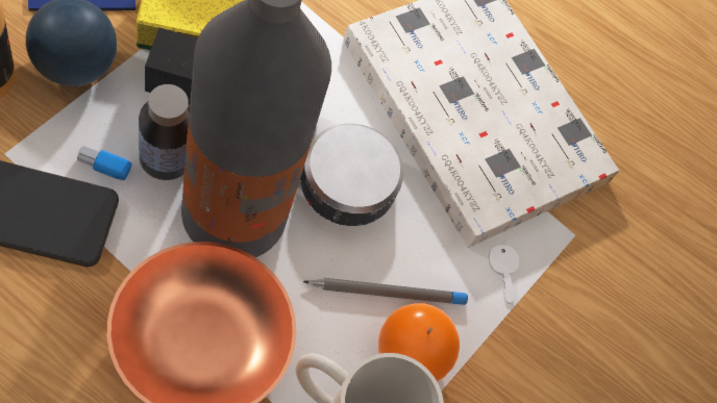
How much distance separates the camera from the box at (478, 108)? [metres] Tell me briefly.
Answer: Maybe 0.928 metres.
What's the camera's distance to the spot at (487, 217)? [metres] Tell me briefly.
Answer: 0.882 metres or so.
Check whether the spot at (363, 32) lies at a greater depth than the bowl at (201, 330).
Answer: Yep.
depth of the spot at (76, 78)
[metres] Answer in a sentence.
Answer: The depth is 0.851 metres.
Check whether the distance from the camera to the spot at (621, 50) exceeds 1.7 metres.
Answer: Nope.
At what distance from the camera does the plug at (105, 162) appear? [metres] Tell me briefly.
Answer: About 0.852 metres from the camera.
